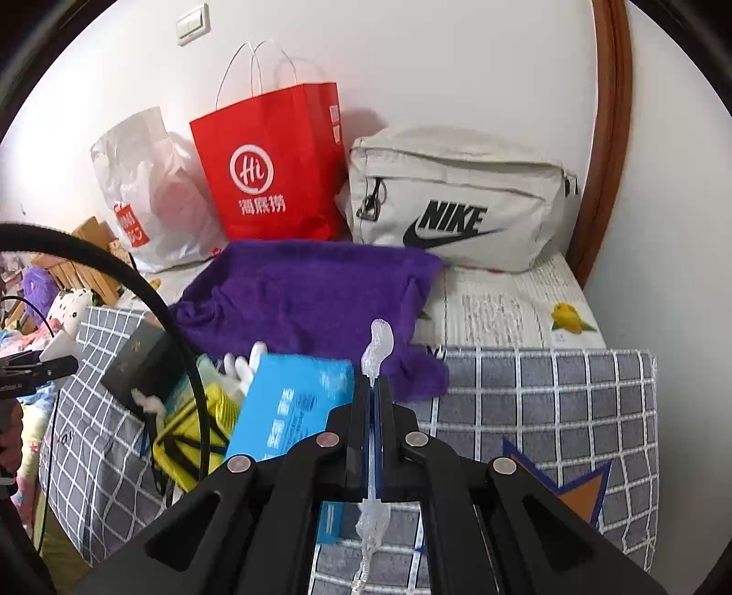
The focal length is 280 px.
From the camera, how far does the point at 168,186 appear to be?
372mm

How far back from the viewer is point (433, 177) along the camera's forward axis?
348mm

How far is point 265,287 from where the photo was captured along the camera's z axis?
40.0 cm

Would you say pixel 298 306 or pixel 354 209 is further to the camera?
pixel 354 209

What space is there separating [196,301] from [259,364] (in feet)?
0.723

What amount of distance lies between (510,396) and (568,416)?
2.76 inches

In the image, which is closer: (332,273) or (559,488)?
(559,488)

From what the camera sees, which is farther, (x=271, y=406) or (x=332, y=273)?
(x=332, y=273)

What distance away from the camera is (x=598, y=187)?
38.1 cm

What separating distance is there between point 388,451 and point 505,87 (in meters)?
0.553

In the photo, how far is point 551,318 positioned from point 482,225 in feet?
0.518

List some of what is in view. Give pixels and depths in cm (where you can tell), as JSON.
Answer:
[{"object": "fuzzy purple towel", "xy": [311, 293], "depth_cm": 38.1}, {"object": "blue tissue pack", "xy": [293, 403], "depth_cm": 20.7}, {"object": "yellow pouch", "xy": [192, 434], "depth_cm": 19.8}, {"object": "dark green box", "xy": [141, 361], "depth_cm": 24.2}, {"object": "crinkly clear plastic bag", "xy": [377, 347]}]

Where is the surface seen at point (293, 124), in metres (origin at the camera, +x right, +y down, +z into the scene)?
(-0.110, -0.259, 0.318)

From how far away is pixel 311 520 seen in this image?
5.0 centimetres

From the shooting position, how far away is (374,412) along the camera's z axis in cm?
9.9

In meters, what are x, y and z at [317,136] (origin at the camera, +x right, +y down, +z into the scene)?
(-0.078, -0.250, 0.342)

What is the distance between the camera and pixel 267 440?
7.30 inches

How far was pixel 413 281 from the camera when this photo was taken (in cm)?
33.6
